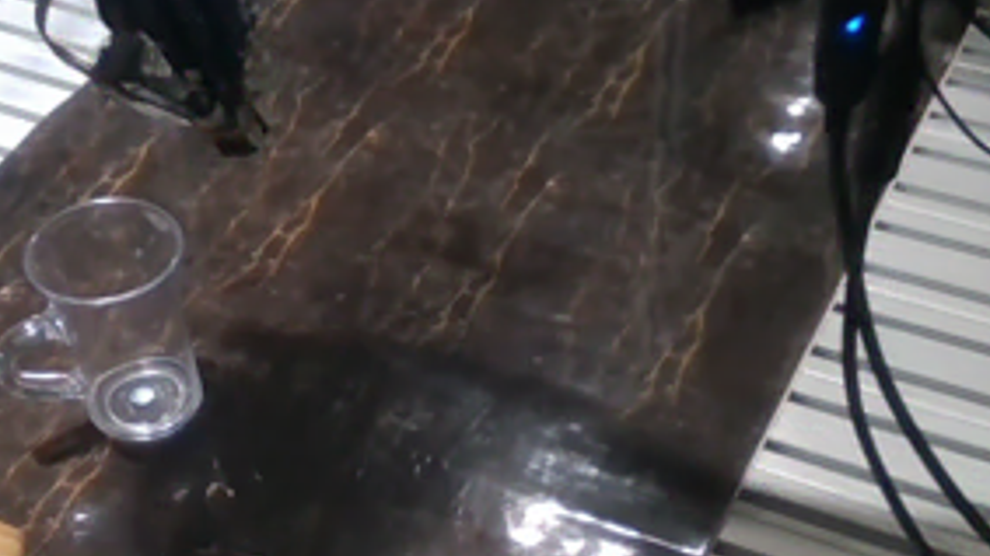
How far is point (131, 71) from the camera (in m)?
0.739
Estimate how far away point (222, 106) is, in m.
0.811
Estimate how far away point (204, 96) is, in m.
0.789
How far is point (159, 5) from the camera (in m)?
0.756
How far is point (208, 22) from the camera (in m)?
0.794
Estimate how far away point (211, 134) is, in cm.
82.0
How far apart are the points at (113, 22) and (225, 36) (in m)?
0.072
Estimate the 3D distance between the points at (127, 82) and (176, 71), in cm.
6.1
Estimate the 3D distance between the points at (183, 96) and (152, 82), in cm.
2.4
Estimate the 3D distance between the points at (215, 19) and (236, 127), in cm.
5.6
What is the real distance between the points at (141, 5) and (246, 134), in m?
0.098
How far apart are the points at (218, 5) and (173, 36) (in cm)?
3.5
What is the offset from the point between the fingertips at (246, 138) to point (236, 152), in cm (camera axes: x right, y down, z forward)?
-0.4, 1.0, -1.5
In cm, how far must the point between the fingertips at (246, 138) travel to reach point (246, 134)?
1.9
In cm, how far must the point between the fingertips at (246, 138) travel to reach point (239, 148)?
1.9
